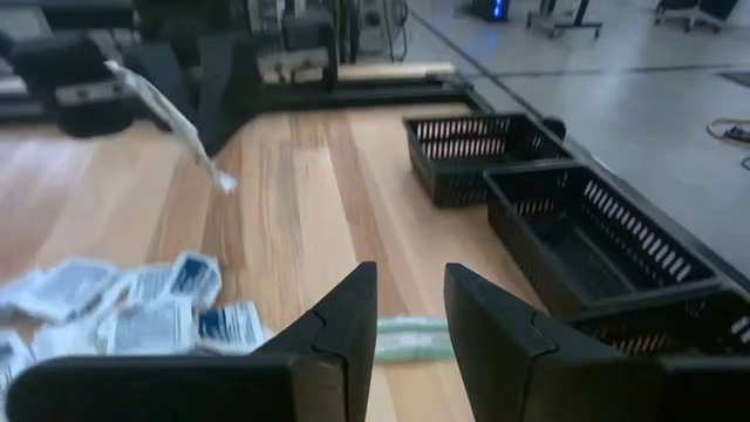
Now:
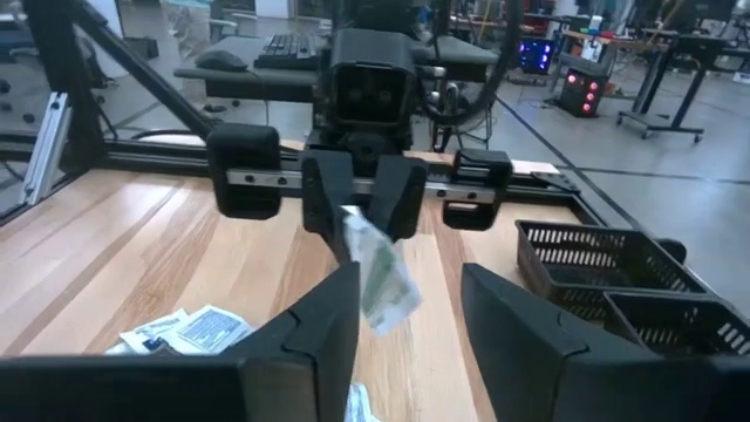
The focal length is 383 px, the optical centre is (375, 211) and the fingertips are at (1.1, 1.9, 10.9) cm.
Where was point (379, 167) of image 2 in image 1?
[200, 49]
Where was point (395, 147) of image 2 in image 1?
[217, 27]
